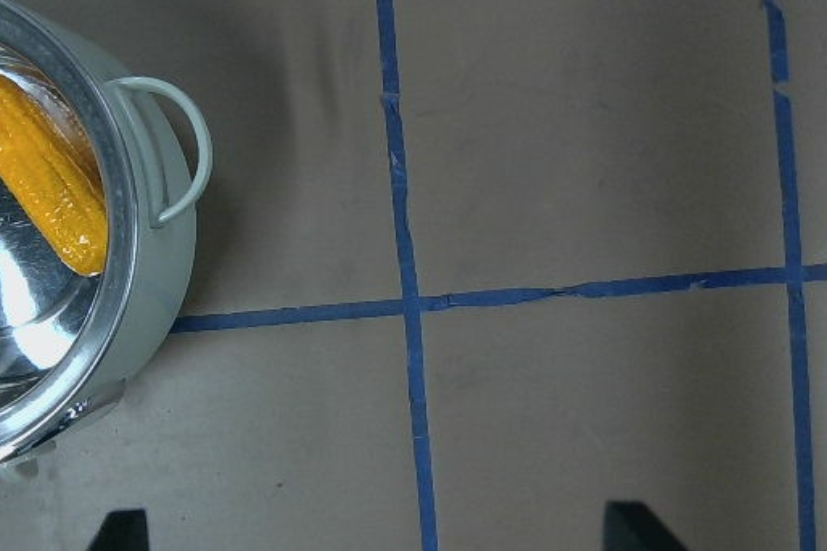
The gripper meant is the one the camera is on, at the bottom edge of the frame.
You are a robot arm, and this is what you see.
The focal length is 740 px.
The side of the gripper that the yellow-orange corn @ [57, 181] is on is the left.
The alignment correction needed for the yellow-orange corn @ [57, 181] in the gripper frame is 0.154m to the left and 0.074m up.
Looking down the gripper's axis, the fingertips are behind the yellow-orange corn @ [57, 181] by 0.253m.
